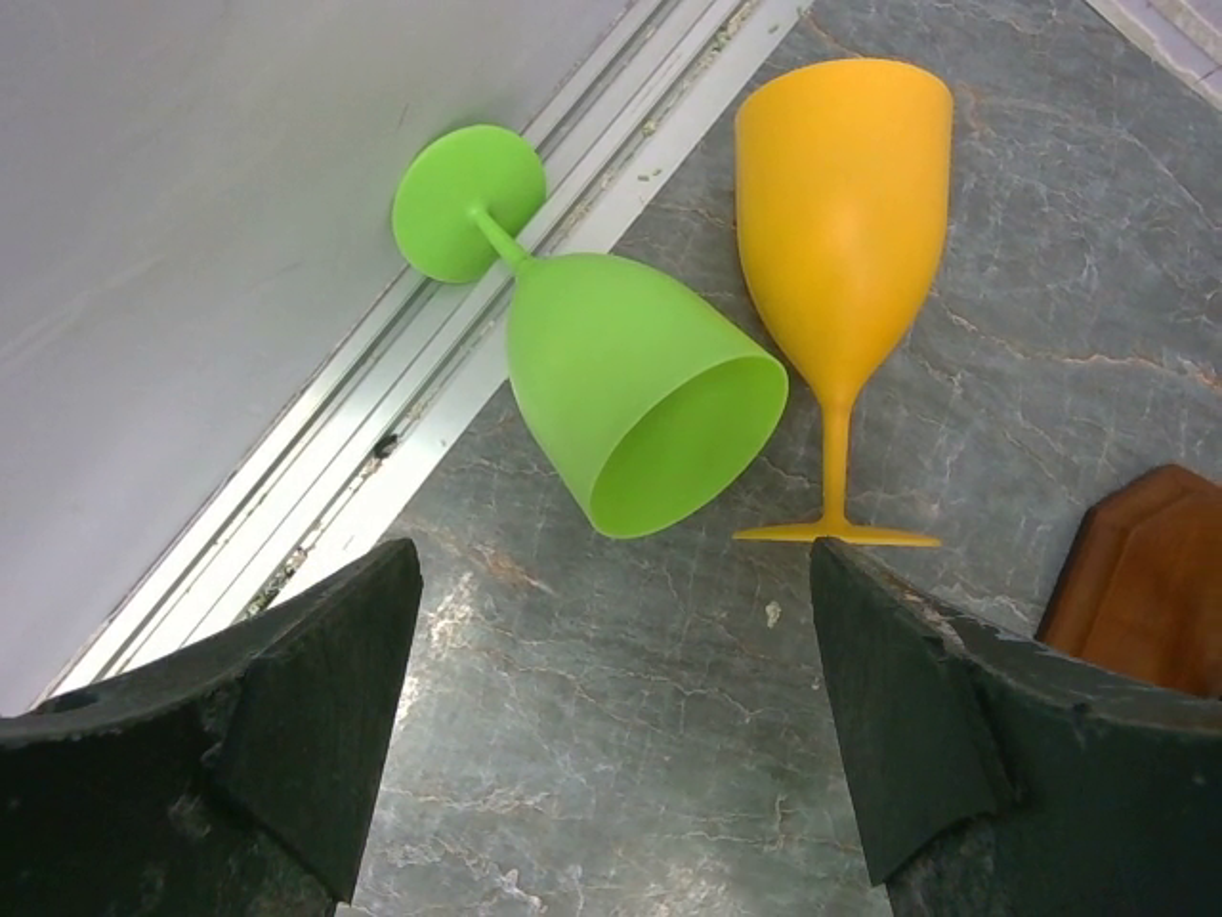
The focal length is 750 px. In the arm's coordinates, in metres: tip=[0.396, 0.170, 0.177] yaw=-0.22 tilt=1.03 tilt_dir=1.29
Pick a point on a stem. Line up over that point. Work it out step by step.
Stem: pixel (506, 247)
Going straight down, the gripper lands at: (578, 561)
Gap right in the picture ≈ -0.030 m
Gap up in the picture ≈ 0.132 m
Picture right, in the arm's axes = (cos(yaw), sin(yaw)) = (cos(-0.22), sin(-0.22)) = (0.976, -0.218)
Picture up, in the arm's axes = (-sin(yaw), cos(yaw)) = (0.218, 0.976)
Move = gap right × picture right + gap up × picture up = -0.030 × (0.976, -0.218) + 0.132 × (0.218, 0.976) = (-0.001, 0.135) m
New position = tip + move = (0.396, 0.170) + (-0.001, 0.135) = (0.395, 0.305) m
Distance to move = √((-0.001)² + 0.135²) = 0.135 m
Already lined up (within 0.02 m)? 0.135 ≥ 0.02, so no
